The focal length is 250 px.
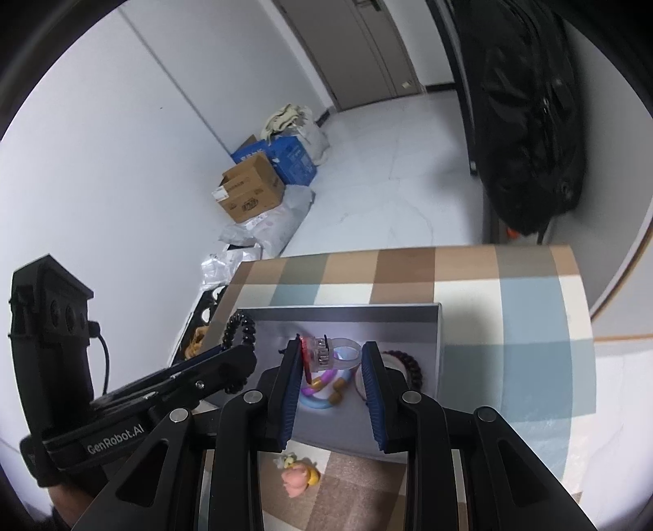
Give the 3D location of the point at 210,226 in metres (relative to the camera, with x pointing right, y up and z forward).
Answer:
(-0.593, 0.273, 1.086)

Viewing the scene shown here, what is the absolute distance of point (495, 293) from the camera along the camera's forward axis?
0.625ft

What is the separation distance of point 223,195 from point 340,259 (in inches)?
37.54

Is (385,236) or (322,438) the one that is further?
(385,236)

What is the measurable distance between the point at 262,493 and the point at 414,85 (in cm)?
255.4

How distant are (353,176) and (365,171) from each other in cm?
6.5

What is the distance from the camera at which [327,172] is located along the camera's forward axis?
1341 millimetres

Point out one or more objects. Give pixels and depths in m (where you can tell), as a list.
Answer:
- tray [347, 312]: 0.184 m
- dark beaded bracelet [408, 363]

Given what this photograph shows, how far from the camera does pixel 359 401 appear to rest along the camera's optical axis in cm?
19.0

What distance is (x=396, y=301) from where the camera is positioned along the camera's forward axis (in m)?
0.23

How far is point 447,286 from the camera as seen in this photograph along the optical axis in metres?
0.22

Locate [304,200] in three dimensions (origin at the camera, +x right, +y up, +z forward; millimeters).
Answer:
(-138, 391, 1144)

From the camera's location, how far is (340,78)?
175.5 cm

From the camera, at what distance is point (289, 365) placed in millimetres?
97

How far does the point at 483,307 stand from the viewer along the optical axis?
0.19 metres

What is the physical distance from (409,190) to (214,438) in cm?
107.5

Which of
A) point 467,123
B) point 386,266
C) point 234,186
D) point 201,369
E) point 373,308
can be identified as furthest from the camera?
point 234,186

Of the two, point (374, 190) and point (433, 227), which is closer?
point (433, 227)
